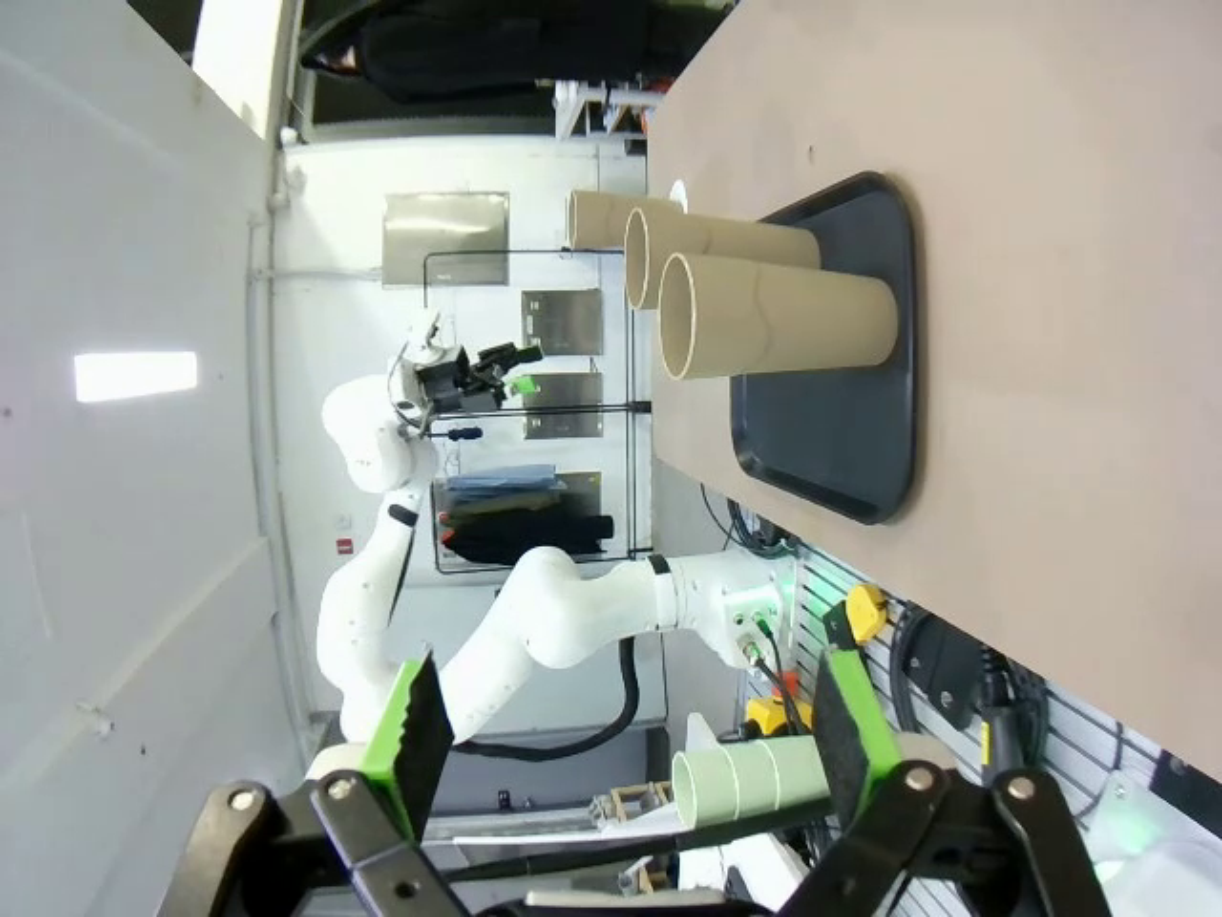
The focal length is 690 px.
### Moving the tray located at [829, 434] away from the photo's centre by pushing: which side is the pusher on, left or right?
left

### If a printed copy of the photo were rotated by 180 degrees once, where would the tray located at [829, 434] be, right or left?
left

